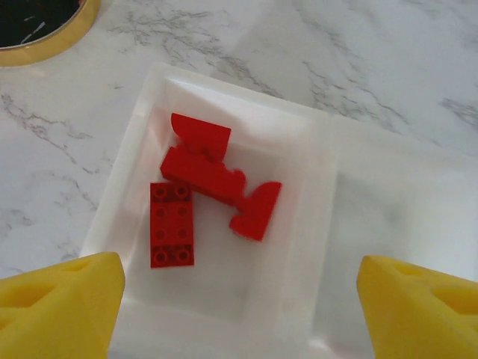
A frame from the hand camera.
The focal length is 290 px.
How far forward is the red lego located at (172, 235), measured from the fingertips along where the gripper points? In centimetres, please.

9.8 cm ahead.

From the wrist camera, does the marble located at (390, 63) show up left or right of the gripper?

For the marble located at (390, 63), it's right.

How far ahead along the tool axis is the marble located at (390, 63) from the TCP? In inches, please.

Approx. 10.3 in.

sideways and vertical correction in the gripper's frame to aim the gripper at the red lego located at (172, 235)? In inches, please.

Move 2.0 in left and 2.8 in down.

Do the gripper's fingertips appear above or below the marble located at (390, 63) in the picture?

In the picture, the gripper's fingertips are below the marble located at (390, 63).

